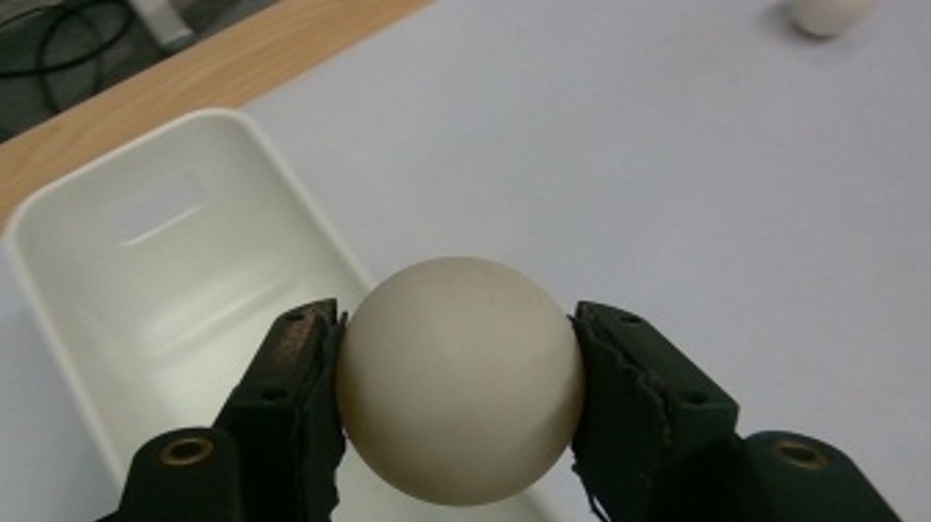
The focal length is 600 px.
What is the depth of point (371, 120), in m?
0.352
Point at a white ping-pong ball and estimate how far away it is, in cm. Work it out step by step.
Position in the image: (459, 365)
Edge pixels: (338, 381), (581, 381)
Size in pixels = 581 - 338 = 243 px
Actual size ≈ 3.3 cm
Distance = focal length × actual size / size in pixels = 600 × 3.3 / 243 = 8.1 cm
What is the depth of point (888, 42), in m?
0.351
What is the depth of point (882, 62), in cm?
34.5
